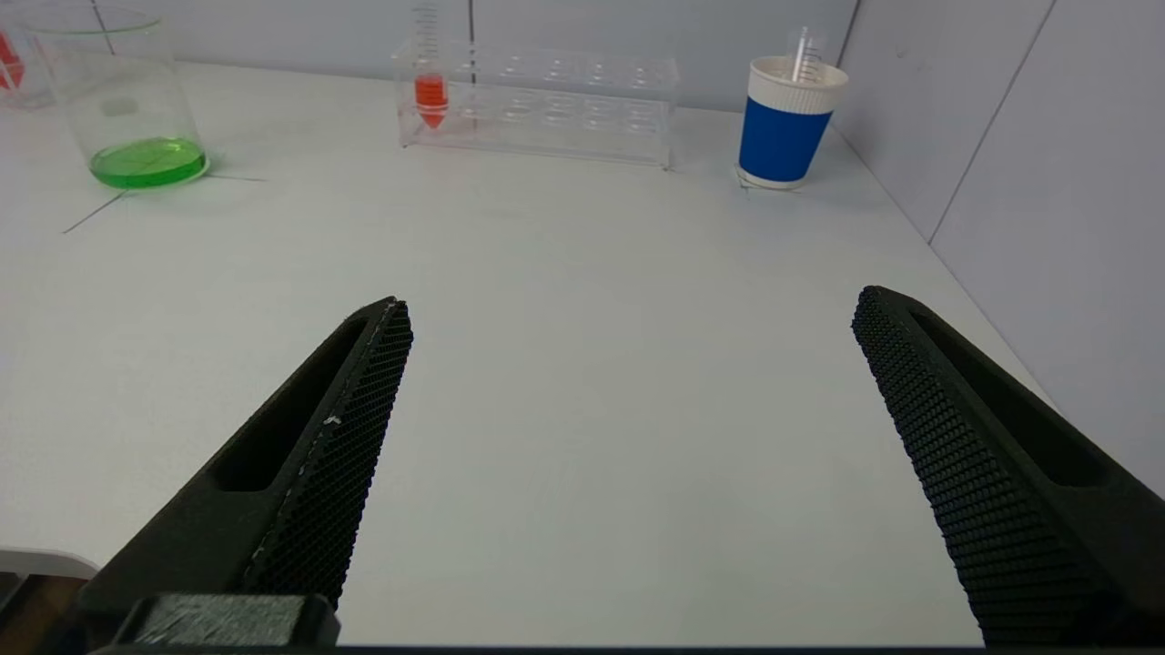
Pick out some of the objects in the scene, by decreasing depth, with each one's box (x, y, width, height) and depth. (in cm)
clear test tube rack: [392, 40, 287, 128], 59.6 cm
blue paper cup: [738, 56, 110, 133], 46.0 cm
clear beaker: [17, 2, 191, 187], 37.7 cm

